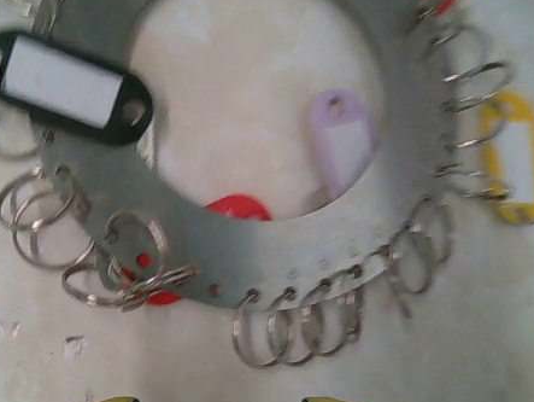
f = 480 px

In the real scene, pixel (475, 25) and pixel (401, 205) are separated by 77 mm, point to point.
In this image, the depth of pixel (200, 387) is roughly 137 mm.
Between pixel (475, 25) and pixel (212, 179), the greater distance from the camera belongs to pixel (475, 25).
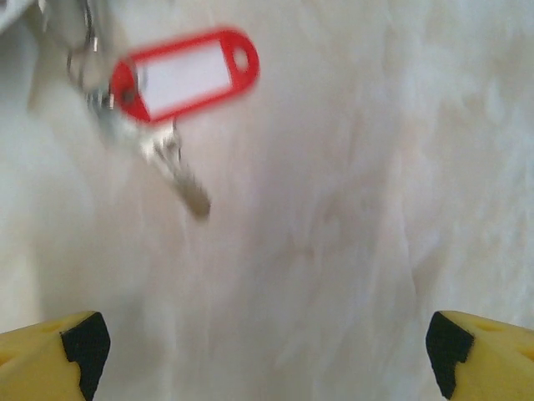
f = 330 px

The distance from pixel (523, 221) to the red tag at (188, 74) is 251 mm.
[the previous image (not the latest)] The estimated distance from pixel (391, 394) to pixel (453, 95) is 105 mm.
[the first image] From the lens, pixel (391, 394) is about 154 mm away.
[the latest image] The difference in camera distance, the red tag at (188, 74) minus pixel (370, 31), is -29 mm.
